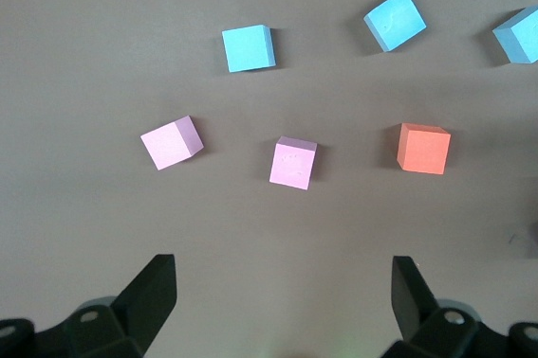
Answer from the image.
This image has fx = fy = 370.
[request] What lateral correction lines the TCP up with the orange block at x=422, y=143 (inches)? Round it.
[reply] 7 in to the right
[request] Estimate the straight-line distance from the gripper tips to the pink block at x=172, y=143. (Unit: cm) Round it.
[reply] 45 cm
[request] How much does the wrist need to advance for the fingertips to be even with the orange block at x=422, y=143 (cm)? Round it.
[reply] 37 cm
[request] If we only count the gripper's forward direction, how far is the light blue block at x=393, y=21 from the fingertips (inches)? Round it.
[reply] 14 in
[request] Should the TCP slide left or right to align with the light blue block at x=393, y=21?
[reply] right
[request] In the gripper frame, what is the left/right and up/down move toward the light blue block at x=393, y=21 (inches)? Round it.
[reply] 5 in to the right, then 8 in up
